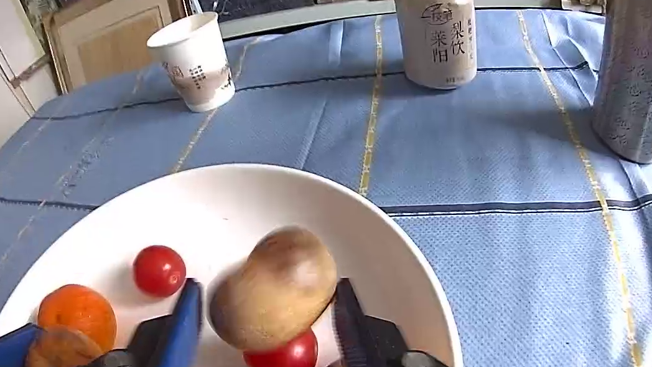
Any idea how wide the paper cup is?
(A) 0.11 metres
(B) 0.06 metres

(B)

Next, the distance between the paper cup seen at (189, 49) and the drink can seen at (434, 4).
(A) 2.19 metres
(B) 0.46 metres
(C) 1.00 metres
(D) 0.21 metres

(D)

